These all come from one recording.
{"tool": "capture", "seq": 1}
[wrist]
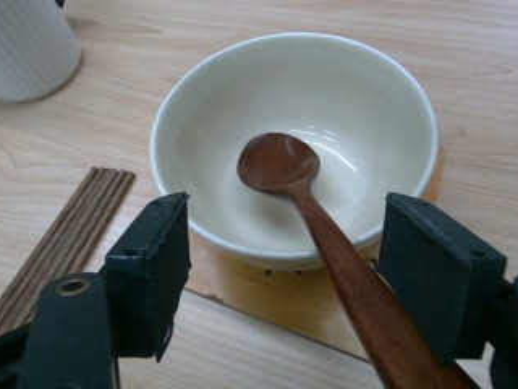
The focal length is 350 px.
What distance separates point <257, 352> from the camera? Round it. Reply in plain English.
Somewhere near 17 cm.
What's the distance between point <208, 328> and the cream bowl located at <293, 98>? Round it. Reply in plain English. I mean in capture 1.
Close to 13 cm.
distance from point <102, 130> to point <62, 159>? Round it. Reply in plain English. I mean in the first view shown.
It's about 3 cm.
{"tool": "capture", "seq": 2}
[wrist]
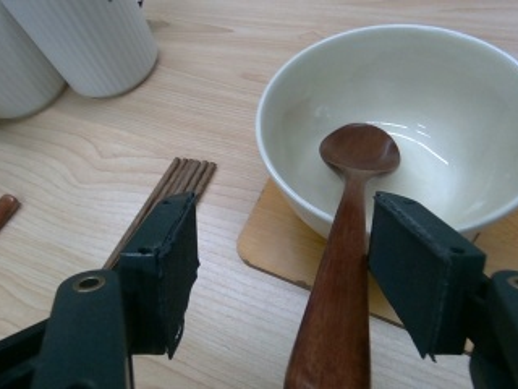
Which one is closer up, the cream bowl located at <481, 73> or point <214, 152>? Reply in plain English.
It's the cream bowl located at <481, 73>.
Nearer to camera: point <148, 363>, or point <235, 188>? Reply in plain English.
point <148, 363>
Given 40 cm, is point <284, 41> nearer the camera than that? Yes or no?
Yes.
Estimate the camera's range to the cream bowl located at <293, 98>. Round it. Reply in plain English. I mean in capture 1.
The camera is 20 cm from the cream bowl located at <293, 98>.
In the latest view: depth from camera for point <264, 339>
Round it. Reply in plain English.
Estimated at 18 cm.
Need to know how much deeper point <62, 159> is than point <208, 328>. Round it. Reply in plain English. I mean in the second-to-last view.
7 cm, approximately.
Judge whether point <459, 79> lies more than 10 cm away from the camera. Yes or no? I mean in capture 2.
Yes.
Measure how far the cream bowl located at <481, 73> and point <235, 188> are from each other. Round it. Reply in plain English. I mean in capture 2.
Roughly 15 cm in a straight line.
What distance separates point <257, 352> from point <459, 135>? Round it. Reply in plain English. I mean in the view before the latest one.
Just about 18 cm.
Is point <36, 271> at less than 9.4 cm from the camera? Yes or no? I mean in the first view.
No.
